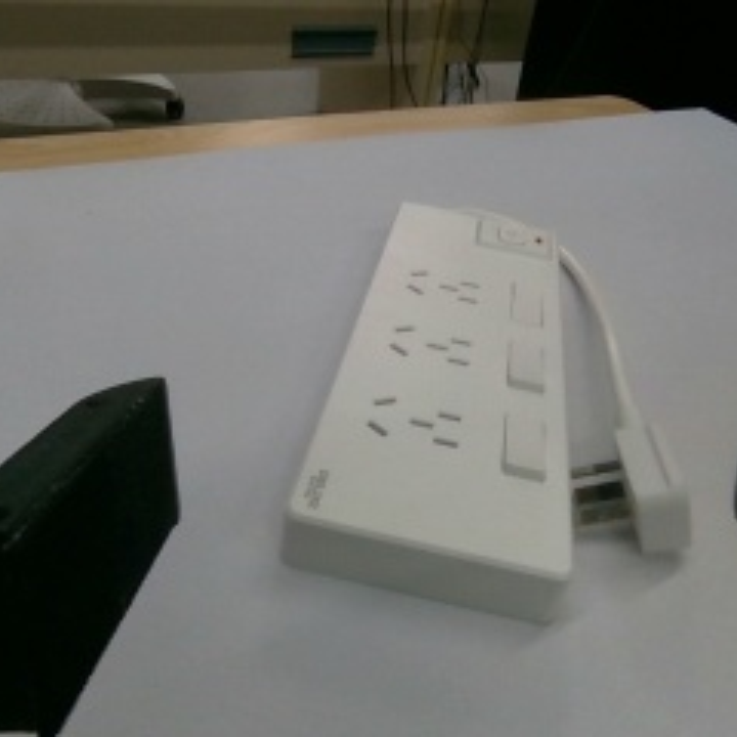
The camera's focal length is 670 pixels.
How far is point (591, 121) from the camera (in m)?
0.577
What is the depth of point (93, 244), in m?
0.330
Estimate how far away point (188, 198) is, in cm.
37.8
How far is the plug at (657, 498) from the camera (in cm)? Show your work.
Physical span: about 4.1 cm
Endpoints: (638, 426), (670, 548)
Span in the image = sqrt((670 - 638)^2 + (548 - 426)^2) = 126 px
Depth = focal length * physical span / span in the image = 670 * 4.1 / 126 = 21.8 cm
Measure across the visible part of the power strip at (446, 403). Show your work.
Physical span: about 8.4 cm
Endpoints: (336, 378), (567, 432)
Span in the image = sqrt((567 - 336)^2 + (432 - 378)^2) = 237 px
